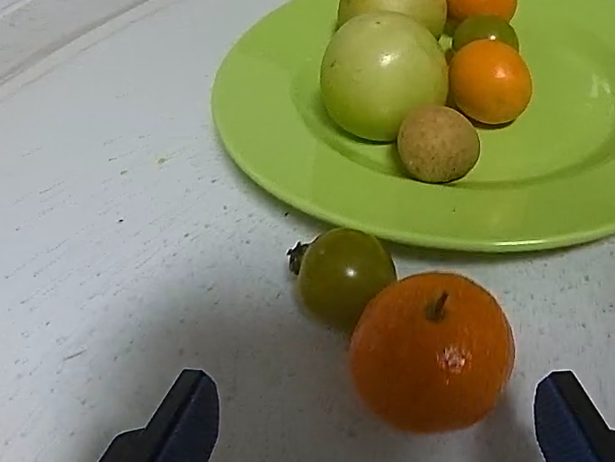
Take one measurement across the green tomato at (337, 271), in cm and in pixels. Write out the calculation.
Actual span ~ 2.6 cm
Endpoints: (307, 307), (370, 235)
Span in pixels = sqrt((370 - 307)**2 + (307 - 235)**2) = 96 px
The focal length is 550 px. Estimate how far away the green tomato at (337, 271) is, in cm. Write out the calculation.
Depth = focal length * actual span / span in pixels = 550 * 2.6 / 96 = 14.9 cm
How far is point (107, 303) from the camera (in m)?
0.174
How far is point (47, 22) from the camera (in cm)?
30.8
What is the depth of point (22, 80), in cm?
29.9
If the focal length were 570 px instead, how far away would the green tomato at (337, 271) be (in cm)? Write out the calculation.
Depth = focal length * actual span / span in pixels = 570 * 2.6 / 96 = 15.4 cm
